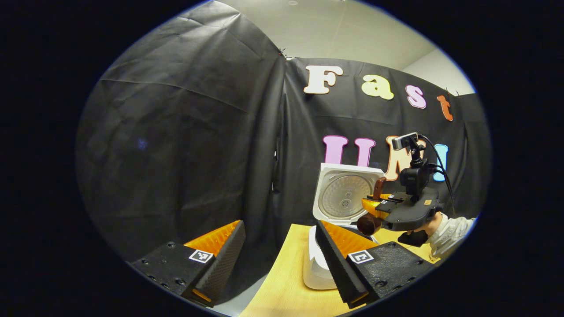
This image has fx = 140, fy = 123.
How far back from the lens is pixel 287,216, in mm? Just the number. 862
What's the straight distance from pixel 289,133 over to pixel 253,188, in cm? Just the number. 42.3
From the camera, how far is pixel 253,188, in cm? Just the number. 71.8
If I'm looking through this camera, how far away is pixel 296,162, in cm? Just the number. 86.1
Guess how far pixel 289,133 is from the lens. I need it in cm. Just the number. 84.0
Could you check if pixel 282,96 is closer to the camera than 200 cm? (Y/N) Y
